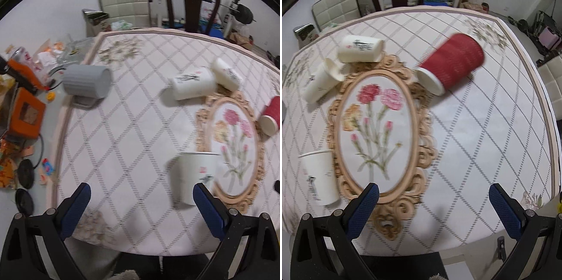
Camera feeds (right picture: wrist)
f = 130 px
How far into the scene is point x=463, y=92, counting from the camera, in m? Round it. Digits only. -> 0.24
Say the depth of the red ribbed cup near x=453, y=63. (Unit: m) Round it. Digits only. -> 0.17
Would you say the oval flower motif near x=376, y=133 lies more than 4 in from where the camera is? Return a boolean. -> True
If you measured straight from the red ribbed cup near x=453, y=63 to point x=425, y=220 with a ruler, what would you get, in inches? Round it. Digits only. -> 10
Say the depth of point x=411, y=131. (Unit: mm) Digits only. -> 223
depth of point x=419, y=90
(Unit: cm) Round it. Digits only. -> 23
